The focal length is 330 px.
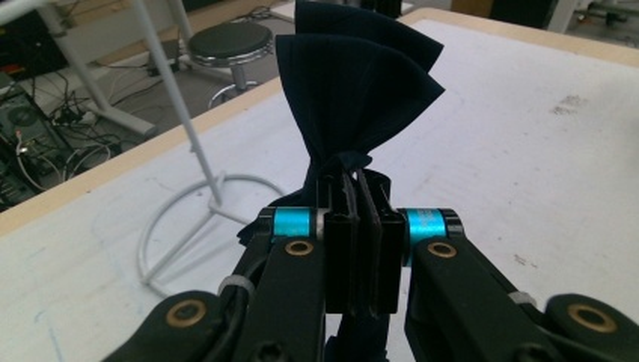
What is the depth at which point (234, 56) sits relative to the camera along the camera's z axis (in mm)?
1132

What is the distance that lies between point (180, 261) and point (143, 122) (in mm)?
1491

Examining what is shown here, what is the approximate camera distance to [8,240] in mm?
302

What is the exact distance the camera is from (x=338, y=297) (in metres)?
0.084

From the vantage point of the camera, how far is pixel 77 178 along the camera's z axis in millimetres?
385

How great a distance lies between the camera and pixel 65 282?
0.871ft

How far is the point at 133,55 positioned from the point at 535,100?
2.547 metres

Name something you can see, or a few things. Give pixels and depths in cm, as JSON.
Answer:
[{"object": "dark cloth", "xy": [354, 98], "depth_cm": 9.8}]

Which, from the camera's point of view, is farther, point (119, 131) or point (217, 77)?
point (217, 77)

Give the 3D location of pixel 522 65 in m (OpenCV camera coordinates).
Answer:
(0.284, -0.162, 0.455)

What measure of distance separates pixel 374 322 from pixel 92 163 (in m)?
1.658

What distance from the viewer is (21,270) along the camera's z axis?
27.7 centimetres

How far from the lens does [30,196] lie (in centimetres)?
121.6

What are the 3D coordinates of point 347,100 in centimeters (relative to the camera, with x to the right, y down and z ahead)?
(0.8, -2.4, 9.8)

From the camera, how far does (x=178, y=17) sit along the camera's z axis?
171.7 cm

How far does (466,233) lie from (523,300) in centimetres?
22.5

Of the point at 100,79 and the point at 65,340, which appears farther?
the point at 100,79

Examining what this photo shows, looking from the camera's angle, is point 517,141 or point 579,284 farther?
point 517,141
